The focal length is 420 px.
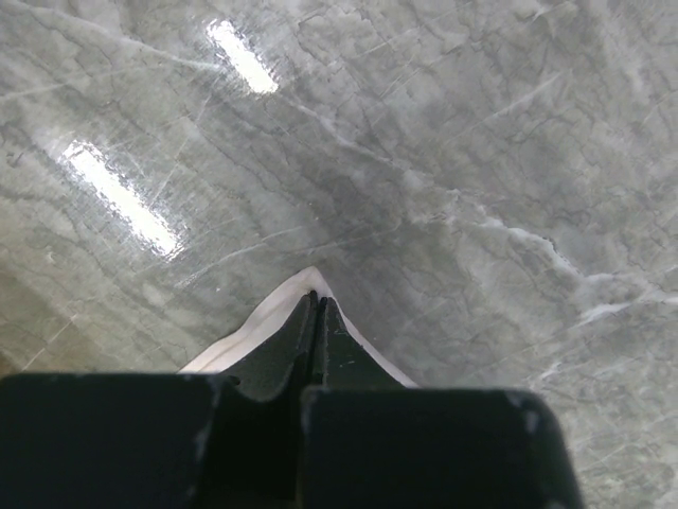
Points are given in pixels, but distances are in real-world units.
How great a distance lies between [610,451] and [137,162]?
0.24 metres

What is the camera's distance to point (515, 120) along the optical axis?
0.14 m

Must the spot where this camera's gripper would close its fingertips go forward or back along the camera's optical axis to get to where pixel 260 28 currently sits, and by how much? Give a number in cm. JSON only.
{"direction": "back", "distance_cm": 2.1}

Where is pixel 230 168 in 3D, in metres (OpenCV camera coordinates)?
(-0.036, -0.030, 0.140)

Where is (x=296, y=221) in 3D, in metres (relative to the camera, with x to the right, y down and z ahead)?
(-0.015, -0.013, 0.148)

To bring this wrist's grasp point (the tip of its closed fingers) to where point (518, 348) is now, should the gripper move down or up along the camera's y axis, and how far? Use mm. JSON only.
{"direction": "down", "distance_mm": 21}

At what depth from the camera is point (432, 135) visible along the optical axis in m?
0.14

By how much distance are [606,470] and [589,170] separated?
15.0 cm

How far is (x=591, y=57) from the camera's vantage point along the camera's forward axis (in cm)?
14.1

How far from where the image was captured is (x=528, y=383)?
0.18 meters

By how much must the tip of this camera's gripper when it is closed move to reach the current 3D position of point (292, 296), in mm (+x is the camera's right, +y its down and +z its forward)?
(-11, -3, 6)

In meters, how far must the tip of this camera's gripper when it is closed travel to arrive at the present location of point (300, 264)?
0.02

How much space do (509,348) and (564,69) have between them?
0.11 metres

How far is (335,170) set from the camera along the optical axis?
5.66 inches

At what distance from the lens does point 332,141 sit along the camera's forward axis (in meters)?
0.14

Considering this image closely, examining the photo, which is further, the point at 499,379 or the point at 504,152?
the point at 499,379

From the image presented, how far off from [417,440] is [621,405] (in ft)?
0.69

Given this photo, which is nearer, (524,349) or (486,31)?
(486,31)

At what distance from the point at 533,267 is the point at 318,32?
117mm

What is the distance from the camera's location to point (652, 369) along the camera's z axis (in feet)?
0.61

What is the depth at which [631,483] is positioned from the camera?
20.6 cm

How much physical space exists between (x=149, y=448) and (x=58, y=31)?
0.14 metres

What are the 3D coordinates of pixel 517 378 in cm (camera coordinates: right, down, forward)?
(7.8, 5.2, 17.8)

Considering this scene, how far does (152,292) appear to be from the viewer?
15.0cm
